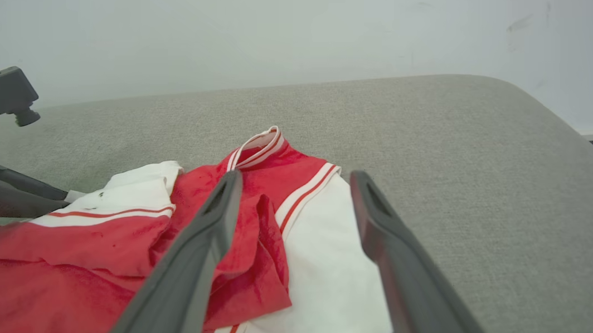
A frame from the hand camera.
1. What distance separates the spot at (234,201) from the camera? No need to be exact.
About 10 cm.
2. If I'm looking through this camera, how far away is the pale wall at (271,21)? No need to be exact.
About 51 cm.
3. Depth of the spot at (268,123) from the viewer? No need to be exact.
About 34 cm.
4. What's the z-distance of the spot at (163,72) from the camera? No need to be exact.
About 57 cm.
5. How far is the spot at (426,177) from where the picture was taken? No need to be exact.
About 26 cm.
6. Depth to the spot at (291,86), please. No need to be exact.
About 43 cm.
